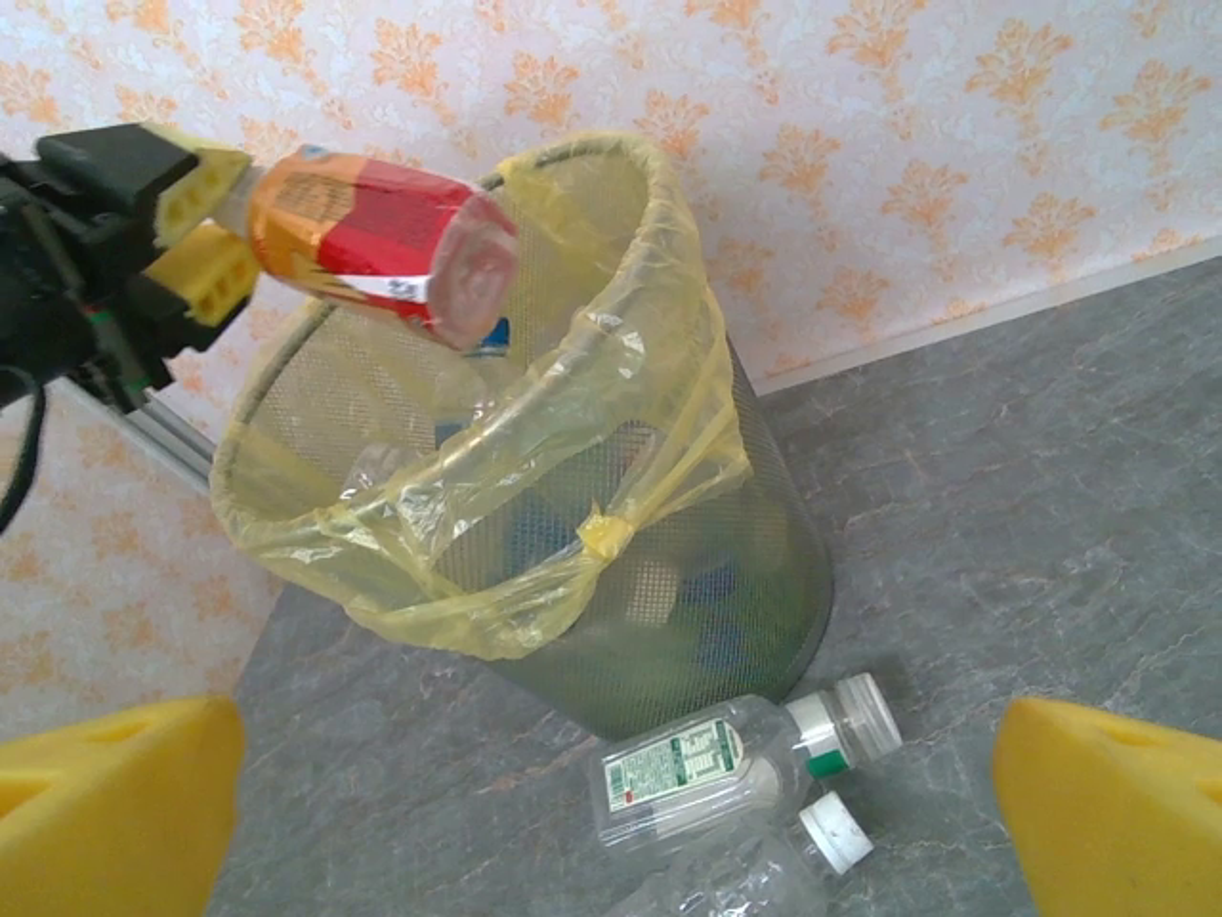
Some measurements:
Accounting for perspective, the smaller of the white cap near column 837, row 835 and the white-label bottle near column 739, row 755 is the white cap.
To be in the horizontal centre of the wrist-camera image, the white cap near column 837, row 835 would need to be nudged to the left.
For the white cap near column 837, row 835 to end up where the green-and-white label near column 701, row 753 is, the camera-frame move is 57 mm left, 21 mm up and 44 mm forward.
